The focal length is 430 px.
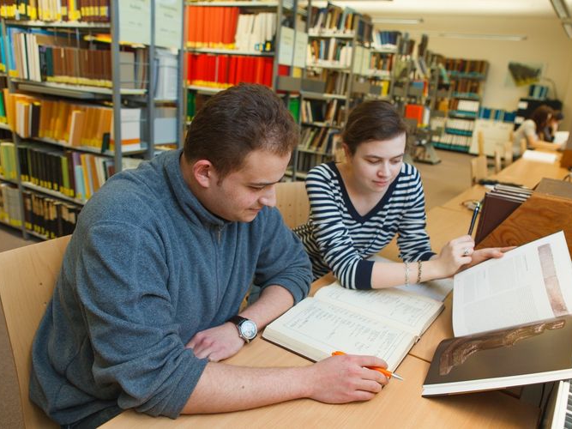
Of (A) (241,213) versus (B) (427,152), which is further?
(B) (427,152)

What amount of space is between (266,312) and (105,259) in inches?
17.4

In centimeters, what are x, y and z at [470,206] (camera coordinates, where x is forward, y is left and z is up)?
(248, -108, 5)

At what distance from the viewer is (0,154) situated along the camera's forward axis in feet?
11.1

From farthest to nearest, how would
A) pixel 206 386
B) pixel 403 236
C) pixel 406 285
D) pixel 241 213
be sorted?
pixel 403 236
pixel 406 285
pixel 241 213
pixel 206 386

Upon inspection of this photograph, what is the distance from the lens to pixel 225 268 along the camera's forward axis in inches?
41.0

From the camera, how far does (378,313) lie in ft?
3.59

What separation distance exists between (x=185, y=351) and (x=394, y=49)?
227 inches

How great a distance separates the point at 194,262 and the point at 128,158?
2.19m

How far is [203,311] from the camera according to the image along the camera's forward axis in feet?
3.28

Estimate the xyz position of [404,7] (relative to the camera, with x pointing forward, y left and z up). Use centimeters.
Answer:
(876, -244, 427)

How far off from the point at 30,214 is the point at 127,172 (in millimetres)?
2907

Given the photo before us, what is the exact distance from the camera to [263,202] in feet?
3.00

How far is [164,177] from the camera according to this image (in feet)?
3.00

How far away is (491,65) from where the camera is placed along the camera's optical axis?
933 centimetres

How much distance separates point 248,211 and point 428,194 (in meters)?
4.89

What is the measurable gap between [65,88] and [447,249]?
2556 millimetres

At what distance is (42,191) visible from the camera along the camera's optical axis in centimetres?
326

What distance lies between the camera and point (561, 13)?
6.19 meters

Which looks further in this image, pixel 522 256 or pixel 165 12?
pixel 165 12

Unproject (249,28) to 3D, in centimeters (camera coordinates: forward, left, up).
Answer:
(378, 32, 163)

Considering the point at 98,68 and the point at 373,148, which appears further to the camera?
the point at 98,68

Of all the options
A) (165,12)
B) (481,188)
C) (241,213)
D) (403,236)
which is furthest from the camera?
(481,188)
